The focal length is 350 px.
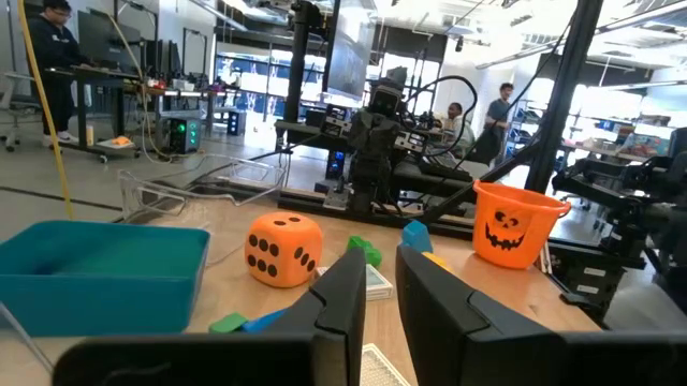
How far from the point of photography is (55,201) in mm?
2650

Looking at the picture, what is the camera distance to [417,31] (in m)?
5.021

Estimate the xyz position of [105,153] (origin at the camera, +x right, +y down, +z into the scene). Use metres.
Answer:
(-2.761, -0.490, 3.953)

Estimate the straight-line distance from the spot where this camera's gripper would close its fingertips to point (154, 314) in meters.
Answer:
0.311

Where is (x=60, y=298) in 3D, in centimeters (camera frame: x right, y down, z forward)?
(-25.3, 9.1, 30.5)

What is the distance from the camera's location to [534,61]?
481.4 cm

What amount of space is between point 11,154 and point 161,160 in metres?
1.351

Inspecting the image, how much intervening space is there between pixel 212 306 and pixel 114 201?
3000 mm

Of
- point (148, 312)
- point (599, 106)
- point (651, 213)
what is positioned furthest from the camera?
point (599, 106)

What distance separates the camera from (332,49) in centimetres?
103.2

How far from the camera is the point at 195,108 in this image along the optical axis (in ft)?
16.263

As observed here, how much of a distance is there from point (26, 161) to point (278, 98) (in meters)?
3.015

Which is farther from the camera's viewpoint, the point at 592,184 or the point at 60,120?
the point at 60,120

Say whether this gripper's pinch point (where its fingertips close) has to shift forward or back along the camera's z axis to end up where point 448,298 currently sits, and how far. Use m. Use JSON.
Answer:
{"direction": "back", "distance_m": 0.040}

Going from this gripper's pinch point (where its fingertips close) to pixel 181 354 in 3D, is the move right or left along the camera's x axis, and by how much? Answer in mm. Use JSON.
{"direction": "left", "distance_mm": 27}

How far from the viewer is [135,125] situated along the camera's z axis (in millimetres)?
4416

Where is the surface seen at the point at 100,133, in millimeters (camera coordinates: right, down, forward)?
(-2955, -759, 4136)

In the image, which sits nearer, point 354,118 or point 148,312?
point 148,312

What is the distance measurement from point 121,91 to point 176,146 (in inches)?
34.01

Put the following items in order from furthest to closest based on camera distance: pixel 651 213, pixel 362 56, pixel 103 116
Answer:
pixel 103 116 > pixel 362 56 > pixel 651 213

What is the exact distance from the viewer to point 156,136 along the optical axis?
14.408 feet

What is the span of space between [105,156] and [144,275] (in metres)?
4.328

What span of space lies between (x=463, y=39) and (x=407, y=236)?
5.223 m

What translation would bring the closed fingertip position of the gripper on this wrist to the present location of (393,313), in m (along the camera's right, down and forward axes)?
(0.050, 0.131, 0.334)

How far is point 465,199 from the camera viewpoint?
751 millimetres

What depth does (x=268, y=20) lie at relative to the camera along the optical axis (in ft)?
17.002
